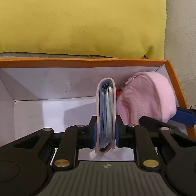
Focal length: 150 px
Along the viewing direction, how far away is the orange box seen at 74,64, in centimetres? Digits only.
15.1
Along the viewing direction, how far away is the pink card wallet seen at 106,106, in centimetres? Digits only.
13.9
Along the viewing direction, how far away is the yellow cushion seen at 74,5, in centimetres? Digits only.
21.8
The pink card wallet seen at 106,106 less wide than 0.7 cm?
no
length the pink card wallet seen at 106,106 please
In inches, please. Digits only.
2.8
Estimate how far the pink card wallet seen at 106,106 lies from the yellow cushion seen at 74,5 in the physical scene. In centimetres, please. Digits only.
17.6
